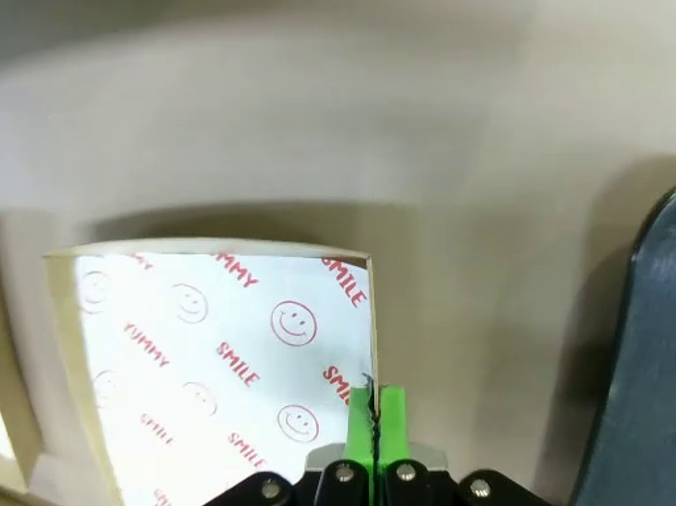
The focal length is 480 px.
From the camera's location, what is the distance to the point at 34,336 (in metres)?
0.206

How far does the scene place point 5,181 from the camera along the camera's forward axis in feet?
0.616

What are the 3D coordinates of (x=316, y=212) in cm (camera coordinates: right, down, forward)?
(-0.7, -1.4, 16.8)

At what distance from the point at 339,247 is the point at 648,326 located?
0.396ft

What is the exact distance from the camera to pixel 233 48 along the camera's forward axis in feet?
0.521

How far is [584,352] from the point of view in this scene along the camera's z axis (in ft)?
0.536

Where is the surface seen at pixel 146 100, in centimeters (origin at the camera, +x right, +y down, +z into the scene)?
(-7.4, -5.9, 16.8)

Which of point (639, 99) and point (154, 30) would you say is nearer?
point (639, 99)

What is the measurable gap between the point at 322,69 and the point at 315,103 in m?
0.012

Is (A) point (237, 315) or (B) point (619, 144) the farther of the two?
(A) point (237, 315)

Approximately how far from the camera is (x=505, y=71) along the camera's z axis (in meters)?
0.146

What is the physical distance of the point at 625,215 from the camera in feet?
0.490

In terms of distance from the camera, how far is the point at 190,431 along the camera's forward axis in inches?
7.60

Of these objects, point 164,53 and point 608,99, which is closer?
point 608,99

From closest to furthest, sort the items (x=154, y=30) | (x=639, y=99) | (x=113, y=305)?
(x=639, y=99), (x=154, y=30), (x=113, y=305)

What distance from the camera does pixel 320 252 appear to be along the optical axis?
15.7 centimetres

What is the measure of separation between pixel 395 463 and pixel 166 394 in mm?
122

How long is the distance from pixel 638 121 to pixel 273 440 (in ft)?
0.611

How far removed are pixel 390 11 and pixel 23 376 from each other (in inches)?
9.78

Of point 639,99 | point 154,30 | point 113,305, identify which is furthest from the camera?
point 113,305

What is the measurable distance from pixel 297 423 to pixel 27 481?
171 mm

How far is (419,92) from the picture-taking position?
0.501 ft

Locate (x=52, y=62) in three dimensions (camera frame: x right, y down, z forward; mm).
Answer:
(-125, -84, 171)
